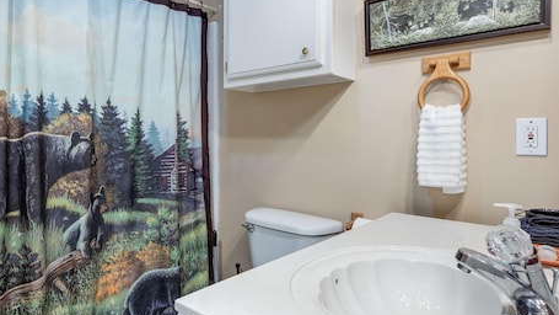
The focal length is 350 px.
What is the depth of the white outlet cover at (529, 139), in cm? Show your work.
Edges: (531, 117), (531, 156)
Real span ≈ 12.3 cm
Span in pixels = 156 - 117 = 39 px
Depth = focal length × real span / span in pixels = 350 × 12.3 / 39 = 110.4 cm
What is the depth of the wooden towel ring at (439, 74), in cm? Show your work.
Edges: (462, 53), (462, 111)
Real span ≈ 20.8 cm
Span in pixels = 111 - 53 = 58 px
Depth = focal length × real span / span in pixels = 350 × 20.8 / 58 = 125.5 cm
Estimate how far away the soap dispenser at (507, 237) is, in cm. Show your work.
Edges: (495, 202), (519, 265)
Real span ≈ 11.3 cm
Span in pixels = √((519 - 495)² + (265 - 202)²) = 67 px
Depth = focal length × real span / span in pixels = 350 × 11.3 / 67 = 59.0 cm
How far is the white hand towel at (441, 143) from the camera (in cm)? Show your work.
Edges: (448, 105), (448, 194)
Real span ≈ 30.1 cm
Span in pixels = 194 - 105 = 89 px
Depth = focal length × real span / span in pixels = 350 × 30.1 / 89 = 118.4 cm
